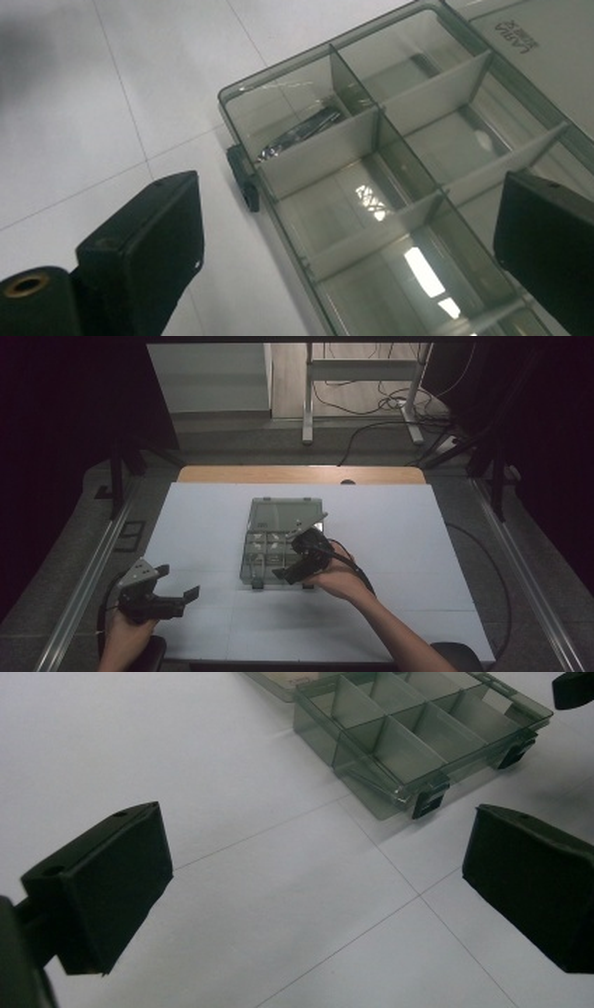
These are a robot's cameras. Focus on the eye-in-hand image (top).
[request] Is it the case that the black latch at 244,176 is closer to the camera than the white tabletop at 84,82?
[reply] Yes
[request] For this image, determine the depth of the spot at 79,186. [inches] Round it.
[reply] It's about 9 inches away.
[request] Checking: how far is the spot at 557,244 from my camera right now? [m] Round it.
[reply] Its depth is about 0.07 meters.
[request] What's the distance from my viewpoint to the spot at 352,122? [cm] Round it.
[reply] Depth: 17 centimeters.
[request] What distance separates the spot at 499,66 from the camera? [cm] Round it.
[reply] I'd estimate 17 centimeters.
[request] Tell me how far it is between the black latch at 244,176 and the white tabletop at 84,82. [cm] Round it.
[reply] Straight line: 17 centimeters.
